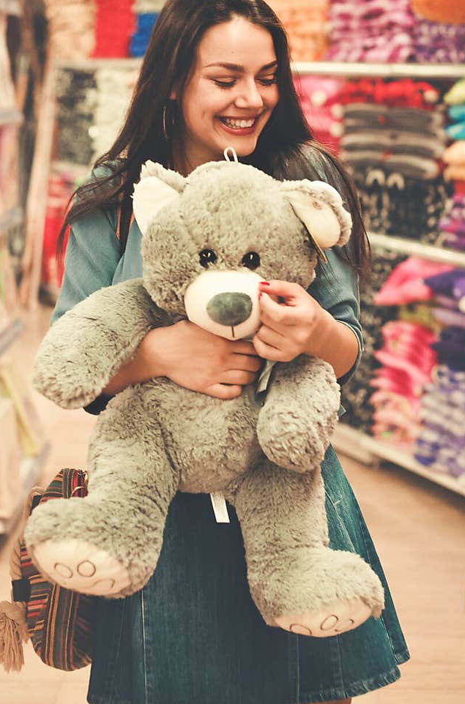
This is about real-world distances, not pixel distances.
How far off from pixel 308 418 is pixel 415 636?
178cm

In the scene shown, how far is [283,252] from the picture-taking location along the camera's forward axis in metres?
1.11

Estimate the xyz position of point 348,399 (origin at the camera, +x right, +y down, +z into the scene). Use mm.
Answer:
(456, 186, 3970)

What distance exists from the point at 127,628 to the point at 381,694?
1297 millimetres

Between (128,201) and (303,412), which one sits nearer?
(303,412)

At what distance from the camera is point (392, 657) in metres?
1.34

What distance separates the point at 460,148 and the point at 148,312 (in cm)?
228

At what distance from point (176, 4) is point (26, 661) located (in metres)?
1.78

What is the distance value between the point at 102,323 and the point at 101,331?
13mm

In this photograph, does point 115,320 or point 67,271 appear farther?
point 67,271

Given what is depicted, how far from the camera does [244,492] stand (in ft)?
3.84

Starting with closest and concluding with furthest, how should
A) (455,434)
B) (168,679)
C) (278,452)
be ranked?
(278,452), (168,679), (455,434)

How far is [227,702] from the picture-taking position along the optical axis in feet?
4.15

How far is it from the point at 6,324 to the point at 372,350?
1368 mm

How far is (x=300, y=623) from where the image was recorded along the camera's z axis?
1.08 m

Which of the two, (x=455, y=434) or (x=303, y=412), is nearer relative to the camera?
(x=303, y=412)

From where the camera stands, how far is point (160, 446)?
1141 millimetres

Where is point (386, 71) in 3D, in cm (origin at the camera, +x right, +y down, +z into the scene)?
(54, -98, 354)

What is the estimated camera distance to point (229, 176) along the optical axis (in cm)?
112

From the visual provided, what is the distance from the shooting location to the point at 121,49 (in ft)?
17.6

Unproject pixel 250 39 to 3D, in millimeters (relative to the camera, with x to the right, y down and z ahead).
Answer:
(23, -404, 1305)

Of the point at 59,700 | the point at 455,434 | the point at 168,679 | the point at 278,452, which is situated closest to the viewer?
the point at 278,452

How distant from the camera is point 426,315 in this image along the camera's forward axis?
142 inches
